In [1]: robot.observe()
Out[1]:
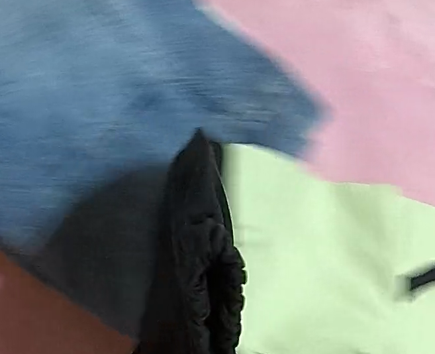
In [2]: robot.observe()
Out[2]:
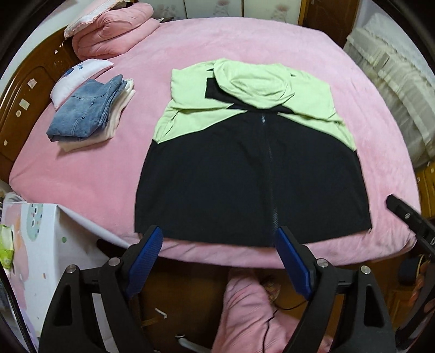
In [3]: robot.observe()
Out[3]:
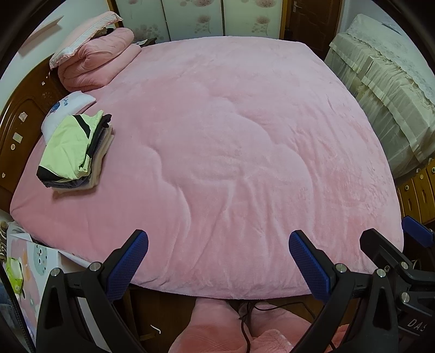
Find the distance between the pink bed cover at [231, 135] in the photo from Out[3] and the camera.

50.9 centimeters

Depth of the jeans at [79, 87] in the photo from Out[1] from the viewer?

26.0 centimeters

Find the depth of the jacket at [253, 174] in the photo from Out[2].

36.9 centimeters

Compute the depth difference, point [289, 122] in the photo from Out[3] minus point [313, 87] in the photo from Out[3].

-9.6 centimeters

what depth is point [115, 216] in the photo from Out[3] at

42.3 centimeters

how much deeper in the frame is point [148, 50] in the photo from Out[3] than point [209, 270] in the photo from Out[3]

67.8 centimeters

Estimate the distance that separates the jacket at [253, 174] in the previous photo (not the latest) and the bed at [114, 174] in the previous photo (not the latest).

35.9 centimeters

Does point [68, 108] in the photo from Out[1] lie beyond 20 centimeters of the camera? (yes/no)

Yes

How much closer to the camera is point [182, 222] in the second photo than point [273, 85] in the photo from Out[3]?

28.5 centimeters

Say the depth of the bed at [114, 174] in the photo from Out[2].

39.4 centimeters

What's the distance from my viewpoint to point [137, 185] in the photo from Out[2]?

38.0 centimeters

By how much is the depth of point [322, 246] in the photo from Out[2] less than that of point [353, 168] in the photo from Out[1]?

12.0 centimeters

